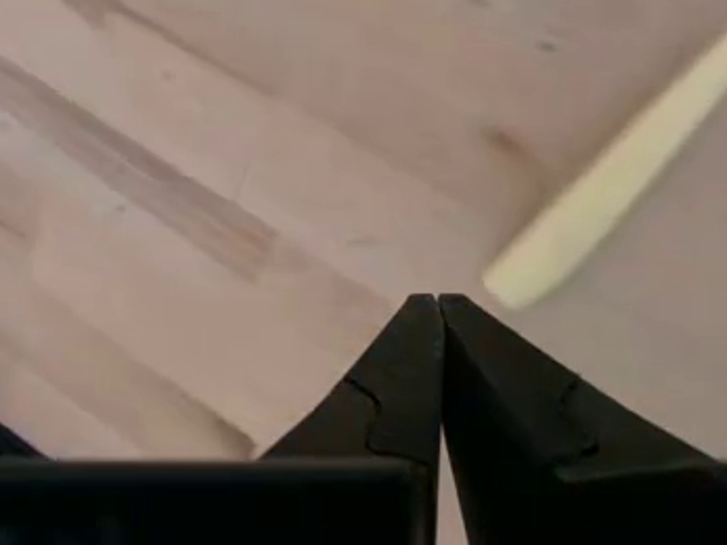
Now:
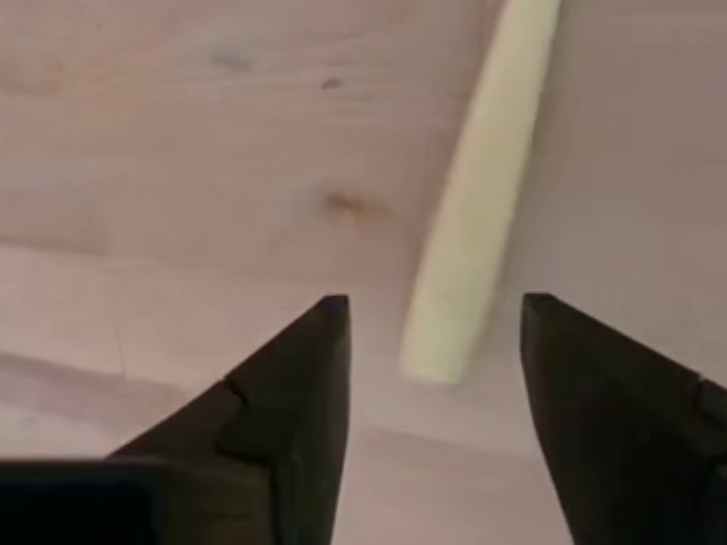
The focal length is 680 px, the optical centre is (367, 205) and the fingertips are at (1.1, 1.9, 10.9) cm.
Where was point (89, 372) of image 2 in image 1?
[201, 186]
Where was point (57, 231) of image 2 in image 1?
[245, 63]
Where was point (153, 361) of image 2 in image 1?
[267, 201]
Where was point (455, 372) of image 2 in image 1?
[523, 301]
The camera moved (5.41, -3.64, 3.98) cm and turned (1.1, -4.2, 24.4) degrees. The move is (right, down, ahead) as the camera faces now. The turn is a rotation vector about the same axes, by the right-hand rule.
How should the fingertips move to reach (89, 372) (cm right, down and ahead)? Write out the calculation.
Same point in image 1: (201, 186)
Lens distortion: small
Corrected for the turn = (201, 186) rotated by (-1.1, 4.2, -24.4) degrees = (261, 258)
Disparity in x = 261 - 89 = 172 px
Pixels from centre = 261 - 367 = -106 px
Depth = (focal length · move right - pixels from centre · move ahead) / disparity = (680 · 5.41 - (-106) · 3.98) / 172 = (3678.8 - (-421.88)) / 172 = 4100.68 / 172 = 23.8 cm
Right of the camera = (x - centre x) · depth / focal length = (89 - 367) · 23.8 / 680 = -9.7 cm
Down from the camera = (y - centre y) · depth / focal length = (372 - 205) · 23.8 / 680 = 5.8 cm
Offset = (right, down, depth) - fingertips = (-9.7, 5.8, 23.8) - (1.1, 1.9, 10.9) = (-10.8, 3.9, 12.9) cm
Would the fingertips close on that exact spot? no
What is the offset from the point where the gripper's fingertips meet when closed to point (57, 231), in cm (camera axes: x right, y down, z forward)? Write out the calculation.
Same point in image 1: (245, 63)
Lens distortion: small
Corrected for the turn = (245, 63) rotated by (-1.1, 4.2, -24.4) degrees = (251, 130)
Disparity in x = 251 - 57 = 194 px
Pixels from centre = 251 - 367 = -116 px
Depth = (focal length · move right - pixels from centre · move ahead) / disparity = (680 · 5.41 - (-116) · 3.98) / 194 = (3678.8 - (-461.68)) / 194 = 4140.48 / 194 = 21.3 cm
Right of the camera = (x - centre x) · depth / focal length = (57 - 367) · 21.3 / 680 = -9.7 cm
Down from the camera = (y - centre y) · depth / focal length = (231 - 205) · 21.3 / 680 = 0.8 cm
Offset = (right, down, depth) - fingertips = (-9.7, 0.8, 21.3) - (1.1, 1.9, 10.9) = (-10.8, -1.1, 10.4) cm
Would the fingertips close on that exact spot? no
